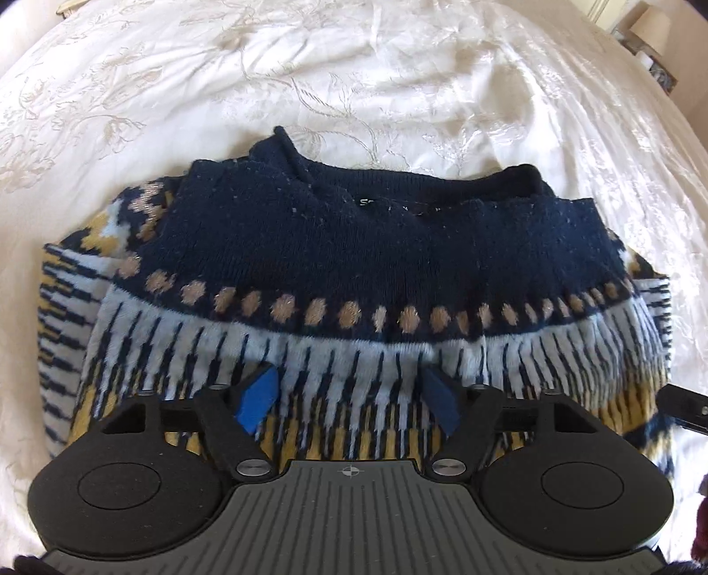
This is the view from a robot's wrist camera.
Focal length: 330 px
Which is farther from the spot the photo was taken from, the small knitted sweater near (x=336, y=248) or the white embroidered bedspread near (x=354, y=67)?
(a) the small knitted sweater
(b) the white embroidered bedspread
b
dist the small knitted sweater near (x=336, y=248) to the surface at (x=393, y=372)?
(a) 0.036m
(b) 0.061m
b
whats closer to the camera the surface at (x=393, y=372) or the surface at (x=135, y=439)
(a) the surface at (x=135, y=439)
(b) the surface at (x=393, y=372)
a
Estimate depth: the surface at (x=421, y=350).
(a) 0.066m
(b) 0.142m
b
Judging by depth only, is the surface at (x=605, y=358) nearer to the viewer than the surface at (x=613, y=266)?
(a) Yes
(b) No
a
